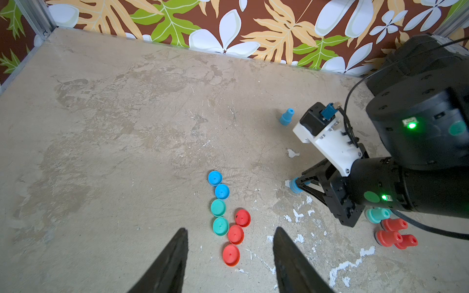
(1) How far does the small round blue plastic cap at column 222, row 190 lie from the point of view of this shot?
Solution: ~11.5 inches
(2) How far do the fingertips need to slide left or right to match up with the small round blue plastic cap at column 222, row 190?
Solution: 0.7 inches to the left
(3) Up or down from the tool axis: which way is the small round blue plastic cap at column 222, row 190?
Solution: down
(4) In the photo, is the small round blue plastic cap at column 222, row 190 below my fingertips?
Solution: no
